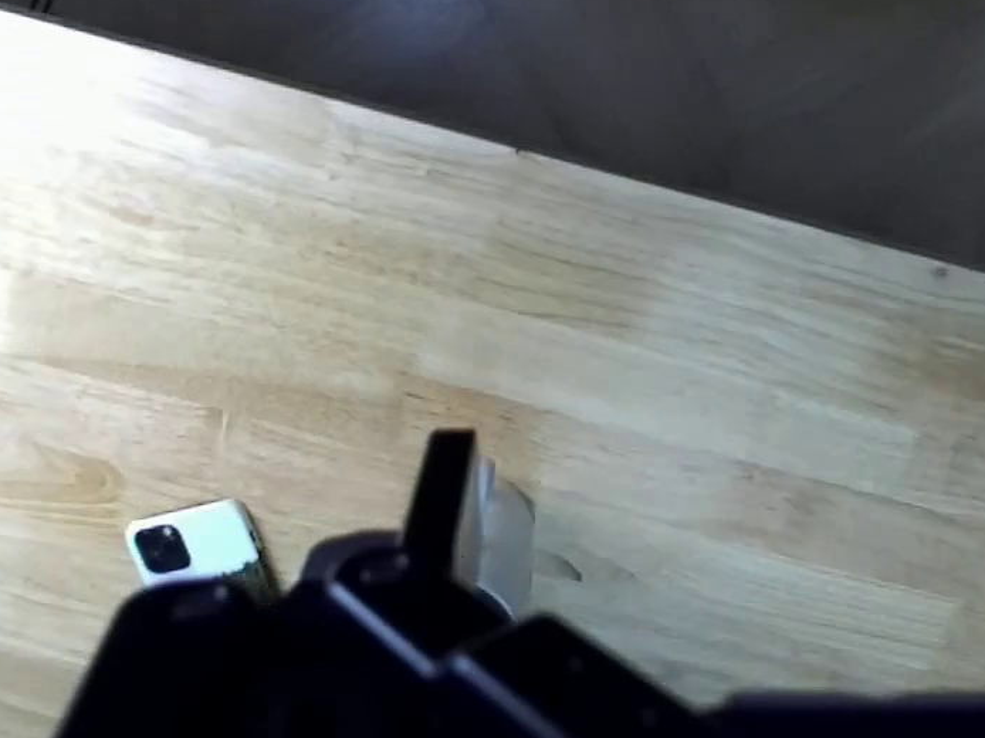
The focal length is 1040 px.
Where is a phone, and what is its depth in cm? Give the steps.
Position in the image: (207, 541)
Edge pixels: (128, 549), (266, 549)
Size in the image = 266 − 128 = 138 px
Real size ≈ 8.2 cm
Distance from the camera = focal length × real size ÷ size in the image = 1040 × 8.2 ÷ 138 = 61.8 cm
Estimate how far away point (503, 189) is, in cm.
55.0
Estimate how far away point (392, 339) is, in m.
0.579
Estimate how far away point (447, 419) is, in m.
0.593
